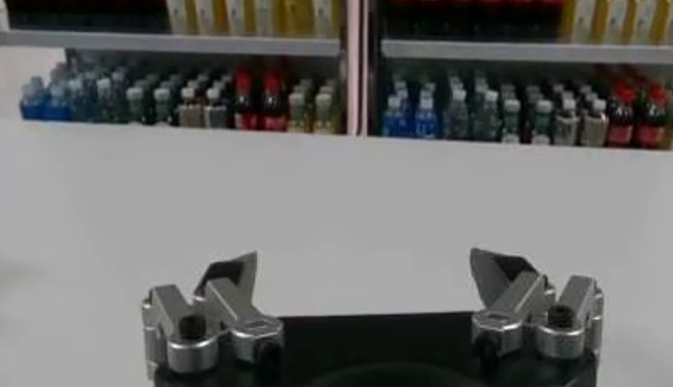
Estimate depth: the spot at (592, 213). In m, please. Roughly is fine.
0.44
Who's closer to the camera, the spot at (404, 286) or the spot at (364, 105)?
spot at (404, 286)
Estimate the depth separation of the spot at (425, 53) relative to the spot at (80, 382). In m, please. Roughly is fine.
1.01
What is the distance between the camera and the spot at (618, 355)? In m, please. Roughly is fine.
0.31
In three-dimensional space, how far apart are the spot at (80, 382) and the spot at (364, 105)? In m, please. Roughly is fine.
1.08
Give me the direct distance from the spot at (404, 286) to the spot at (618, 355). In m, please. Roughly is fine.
0.13
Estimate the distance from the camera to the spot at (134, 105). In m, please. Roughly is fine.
1.49
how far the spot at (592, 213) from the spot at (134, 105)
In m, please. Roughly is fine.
1.30
